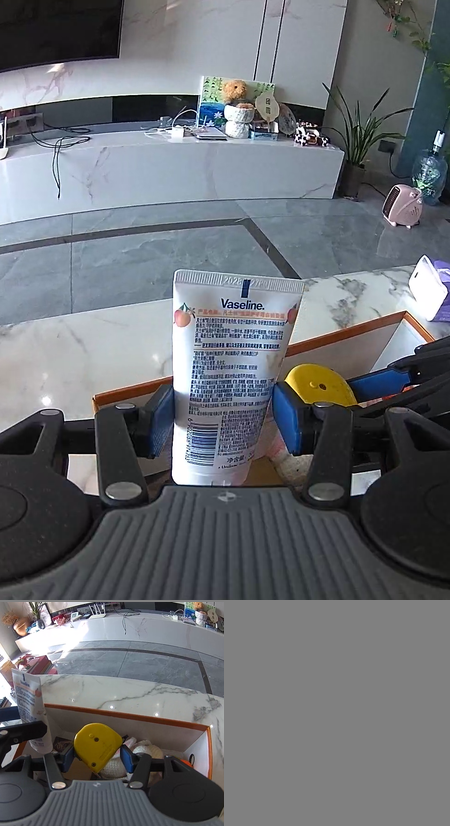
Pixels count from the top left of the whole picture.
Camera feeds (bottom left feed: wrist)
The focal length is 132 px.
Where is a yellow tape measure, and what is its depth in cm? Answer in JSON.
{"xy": [98, 745], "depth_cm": 12.9}
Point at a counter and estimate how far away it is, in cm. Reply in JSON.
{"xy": [135, 692], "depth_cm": 35.2}
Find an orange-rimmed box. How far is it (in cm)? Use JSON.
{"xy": [152, 719], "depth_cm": 17.1}
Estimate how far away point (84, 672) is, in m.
1.14
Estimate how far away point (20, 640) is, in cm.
175.2
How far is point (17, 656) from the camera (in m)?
1.95
